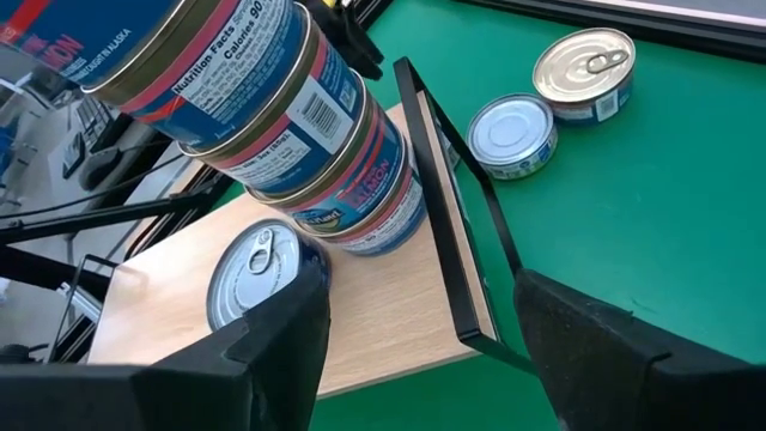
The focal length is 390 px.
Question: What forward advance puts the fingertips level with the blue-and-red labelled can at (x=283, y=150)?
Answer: 2.6 inches

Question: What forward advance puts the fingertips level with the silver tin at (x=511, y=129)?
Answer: 11.6 inches

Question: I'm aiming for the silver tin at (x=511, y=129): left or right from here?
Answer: right

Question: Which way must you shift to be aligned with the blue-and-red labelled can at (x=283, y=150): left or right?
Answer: left

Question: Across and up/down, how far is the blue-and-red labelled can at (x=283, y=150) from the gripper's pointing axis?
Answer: left by 2.1 inches and up by 1.0 inches

